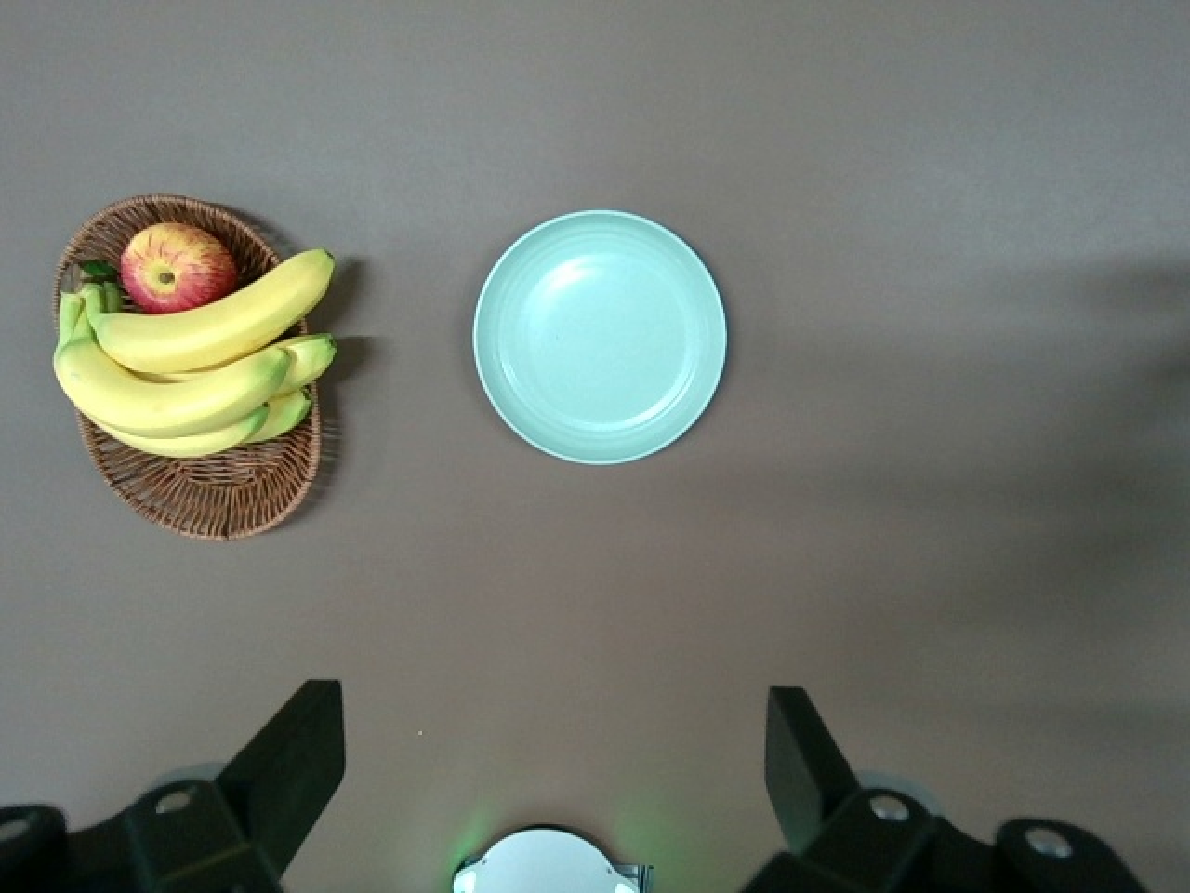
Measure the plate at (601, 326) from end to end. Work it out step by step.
Physical size ≈ 19.9 cm
Edge pixels: (599, 211), (599, 464)
Size in the image = 464 − 211 = 253 px
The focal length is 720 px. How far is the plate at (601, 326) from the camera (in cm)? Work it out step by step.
Depth = focal length × physical size / size in the image = 720 × 19.9 / 253 = 56.6 cm
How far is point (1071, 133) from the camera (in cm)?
53.6
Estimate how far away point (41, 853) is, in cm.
9.5
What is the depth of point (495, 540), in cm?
63.9
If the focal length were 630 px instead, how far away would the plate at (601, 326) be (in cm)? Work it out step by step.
Depth = focal length × physical size / size in the image = 630 × 19.9 / 253 = 49.6 cm
